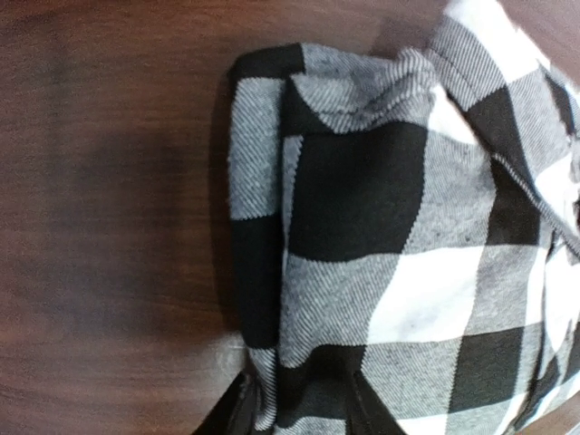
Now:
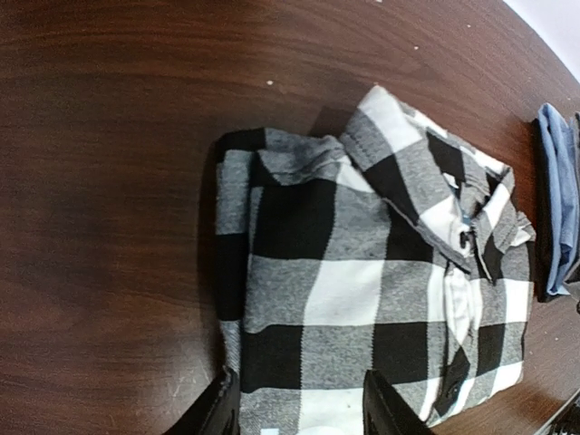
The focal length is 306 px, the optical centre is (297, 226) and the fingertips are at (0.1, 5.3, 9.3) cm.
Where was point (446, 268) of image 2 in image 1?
[549, 251]
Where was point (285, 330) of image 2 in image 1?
[339, 351]
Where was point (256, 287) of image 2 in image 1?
[297, 307]
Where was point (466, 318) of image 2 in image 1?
[566, 318]
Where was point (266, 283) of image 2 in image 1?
[313, 300]
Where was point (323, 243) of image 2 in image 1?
[405, 228]
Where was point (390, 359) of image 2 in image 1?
[475, 379]
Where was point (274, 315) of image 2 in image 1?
[324, 335]
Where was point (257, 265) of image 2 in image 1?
[297, 271]
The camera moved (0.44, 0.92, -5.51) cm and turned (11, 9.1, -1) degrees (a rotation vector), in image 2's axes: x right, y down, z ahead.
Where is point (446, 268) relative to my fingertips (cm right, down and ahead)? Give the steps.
In image 1: (549, 251)
Lens distortion: large, but it mostly cancels out here
Corrected for the turn = (549, 251) rotated by (-11, -9.1, 1) degrees = (482, 310)
Parallax in y = 310 - 268 = 42 px
Pixels from centre = 310 - 226 = 84 px
Depth = (focal length * move down - pixels from centre * move ahead) / parallax = (306 * 0.92 - 84 * (-5.51)) / 42 = (281.52 - (-462.84)) / 42 = 744.36 / 42 = 17.7 cm
Right of the camera: about 9.4 cm
Down from the camera: about 2.7 cm
Offset = (right, down, depth) - fingertips = (9.4, 2.7, 17.7) - (0.1, 5.3, 9.3) = (9.3, -2.6, 8.4) cm
Between the fingers? no
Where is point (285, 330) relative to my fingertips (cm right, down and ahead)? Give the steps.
In image 1: (339, 351)
Lens distortion: small
Corrected for the turn = (339, 351) rotated by (-11, -9.1, 1) degrees = (289, 425)
Parallax in y = 425 - 330 = 95 px
Pixels from centre = 425 - 226 = 199 px
Depth = (focal length * move down - pixels from centre * move ahead) / parallax = (306 * 0.92 - 199 * (-5.51)) / 95 = (281.52 - (-1096.49)) / 95 = 1378.01 / 95 = 14.5 cm
Right of the camera: about -0.6 cm
Down from the camera: about 5.1 cm
Offset = (right, down, depth) - fingertips = (-0.6, 5.1, 14.5) - (0.1, 5.3, 9.3) = (-0.7, -0.2, 5.2) cm
Between the fingers? no
